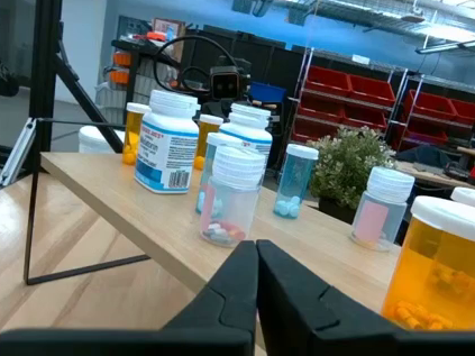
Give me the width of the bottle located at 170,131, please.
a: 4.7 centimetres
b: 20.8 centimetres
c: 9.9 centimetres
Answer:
a: 4.7 centimetres
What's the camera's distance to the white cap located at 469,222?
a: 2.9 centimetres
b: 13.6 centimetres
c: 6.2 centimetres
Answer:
b: 13.6 centimetres
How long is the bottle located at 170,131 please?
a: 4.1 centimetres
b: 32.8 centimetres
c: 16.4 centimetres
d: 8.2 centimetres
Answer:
d: 8.2 centimetres
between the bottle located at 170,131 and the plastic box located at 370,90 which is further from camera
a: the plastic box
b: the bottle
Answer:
a: the plastic box
